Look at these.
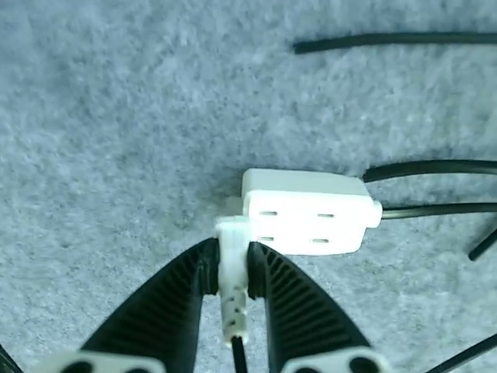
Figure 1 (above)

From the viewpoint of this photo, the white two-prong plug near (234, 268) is 0.123 meters away.
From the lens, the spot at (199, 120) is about 0.138 meters away.
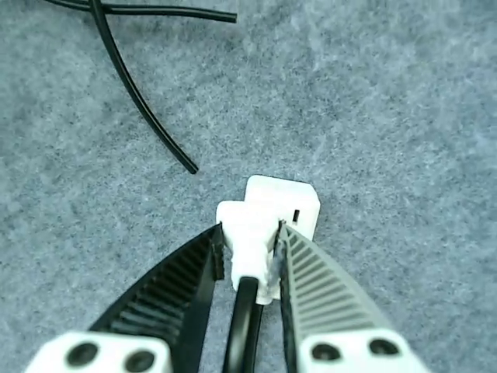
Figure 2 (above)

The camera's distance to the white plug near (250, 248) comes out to 0.127 meters.
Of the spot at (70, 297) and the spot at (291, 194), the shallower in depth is the spot at (291, 194).
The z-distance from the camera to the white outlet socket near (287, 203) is 0.142 meters.
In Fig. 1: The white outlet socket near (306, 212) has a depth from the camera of 0.133 meters.
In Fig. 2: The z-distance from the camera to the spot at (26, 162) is 0.163 meters.
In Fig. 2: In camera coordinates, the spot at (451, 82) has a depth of 0.142 meters.
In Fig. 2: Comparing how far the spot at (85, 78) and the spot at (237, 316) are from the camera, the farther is the spot at (85, 78).
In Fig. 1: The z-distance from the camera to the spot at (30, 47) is 0.128 meters.
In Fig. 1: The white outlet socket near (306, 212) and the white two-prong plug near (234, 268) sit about 0.035 meters from each other.
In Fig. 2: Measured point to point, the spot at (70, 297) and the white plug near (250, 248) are 0.111 meters apart.
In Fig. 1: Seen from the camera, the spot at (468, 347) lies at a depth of 0.193 meters.
